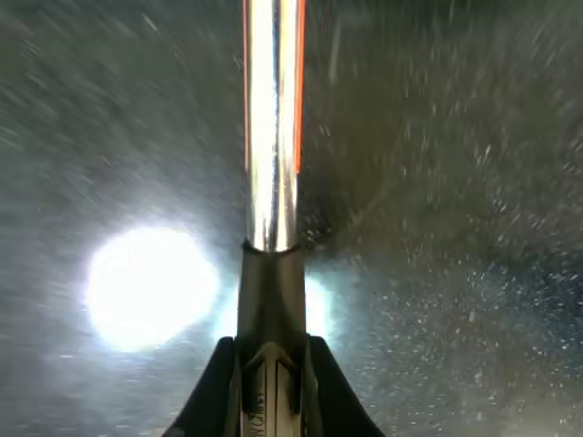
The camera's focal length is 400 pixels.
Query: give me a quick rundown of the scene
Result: A shiny silver shaft with orange along its edges runs down from the top of the frame into a black sleeve, with dark gripper fingers at the bottom edge. Behind it is a dark, speckled surface with a bright white glare to the left of the sleeve and a smaller one behind it.
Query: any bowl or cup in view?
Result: No, there's no bowl or cup in the photo.
Query: Measure the black grip located at (272, 308) to the point at (40, 101), straight line. Report lengths in cm.
Result: 13.4 cm
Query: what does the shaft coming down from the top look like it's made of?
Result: It looks like polished metal, possibly chrome-plated.
